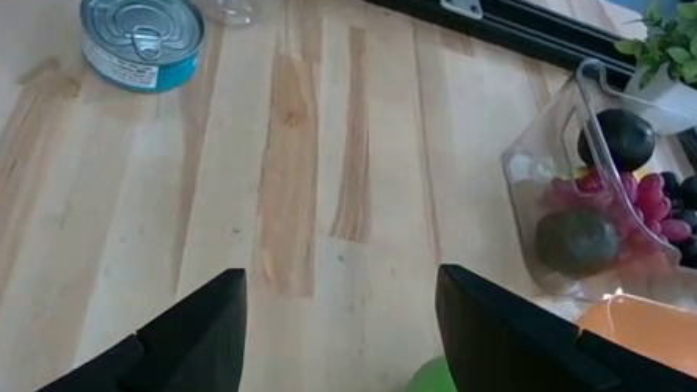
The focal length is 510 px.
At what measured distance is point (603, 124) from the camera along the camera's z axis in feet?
1.465

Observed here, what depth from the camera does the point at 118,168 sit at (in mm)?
322

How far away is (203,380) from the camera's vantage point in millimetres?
71

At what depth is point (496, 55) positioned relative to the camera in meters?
0.571

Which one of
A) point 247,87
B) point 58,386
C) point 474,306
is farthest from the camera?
point 247,87

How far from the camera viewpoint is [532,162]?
1.460 ft

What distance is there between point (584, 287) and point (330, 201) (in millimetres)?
211

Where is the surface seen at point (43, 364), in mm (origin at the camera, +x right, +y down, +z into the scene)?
(-158, 87, 248)

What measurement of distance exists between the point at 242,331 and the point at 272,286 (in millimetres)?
232

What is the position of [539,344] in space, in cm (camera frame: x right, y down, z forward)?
(2.6, 2.1, 7.3)

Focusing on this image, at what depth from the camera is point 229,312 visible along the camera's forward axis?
8.4cm

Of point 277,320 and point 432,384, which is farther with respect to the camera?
point 277,320

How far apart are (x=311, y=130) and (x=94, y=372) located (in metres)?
0.354

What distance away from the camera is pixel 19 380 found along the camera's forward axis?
241mm

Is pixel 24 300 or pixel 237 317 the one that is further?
pixel 24 300

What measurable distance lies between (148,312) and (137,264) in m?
0.031

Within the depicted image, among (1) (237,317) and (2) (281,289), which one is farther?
(2) (281,289)

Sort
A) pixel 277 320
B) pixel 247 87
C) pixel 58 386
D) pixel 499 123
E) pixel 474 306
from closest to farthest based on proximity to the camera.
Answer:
pixel 58 386
pixel 474 306
pixel 277 320
pixel 247 87
pixel 499 123

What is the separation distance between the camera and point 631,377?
6.5 centimetres

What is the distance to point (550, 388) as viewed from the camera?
69 mm

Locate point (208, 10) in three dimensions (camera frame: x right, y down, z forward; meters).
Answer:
(-0.120, -0.158, 0.428)

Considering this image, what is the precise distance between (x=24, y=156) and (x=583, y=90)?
15.24 inches

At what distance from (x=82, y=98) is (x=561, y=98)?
1.183 ft
